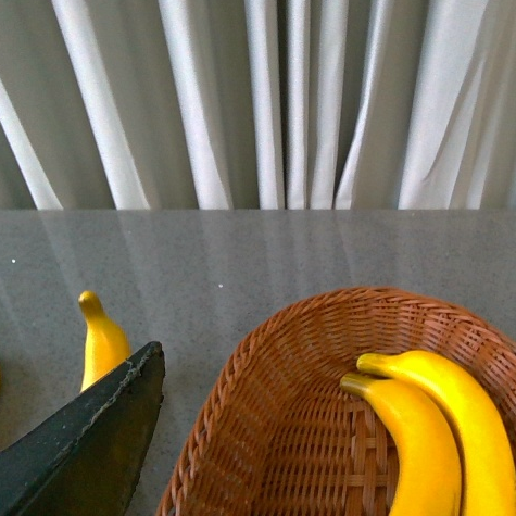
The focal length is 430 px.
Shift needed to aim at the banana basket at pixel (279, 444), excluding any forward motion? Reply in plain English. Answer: Slide 3 centimeters to the left and 22 centimeters down.
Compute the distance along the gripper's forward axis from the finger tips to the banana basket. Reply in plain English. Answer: Something like 14 centimeters.
